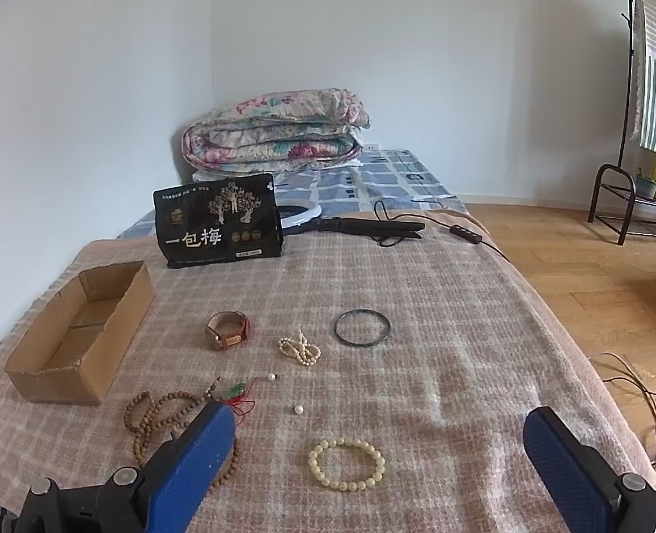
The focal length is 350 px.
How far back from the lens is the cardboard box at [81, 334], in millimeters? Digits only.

449

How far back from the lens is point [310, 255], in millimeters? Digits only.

623

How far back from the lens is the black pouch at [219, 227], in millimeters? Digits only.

612

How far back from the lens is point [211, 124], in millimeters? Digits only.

1238

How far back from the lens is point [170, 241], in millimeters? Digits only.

609

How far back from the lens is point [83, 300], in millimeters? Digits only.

525

